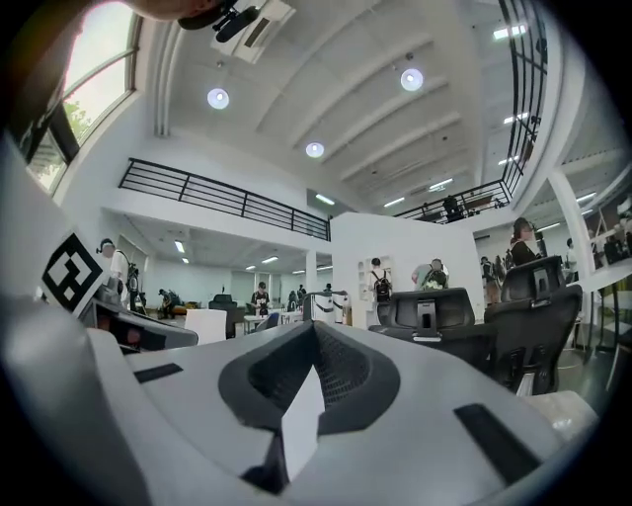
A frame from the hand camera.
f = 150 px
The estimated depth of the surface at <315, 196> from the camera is 5.64 m.
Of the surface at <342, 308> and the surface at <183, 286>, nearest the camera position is the surface at <342, 308>.
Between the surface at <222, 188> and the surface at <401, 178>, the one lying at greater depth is the surface at <401, 178>.
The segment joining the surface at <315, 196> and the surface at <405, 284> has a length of 4.41 m.
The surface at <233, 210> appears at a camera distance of 3.33 m.
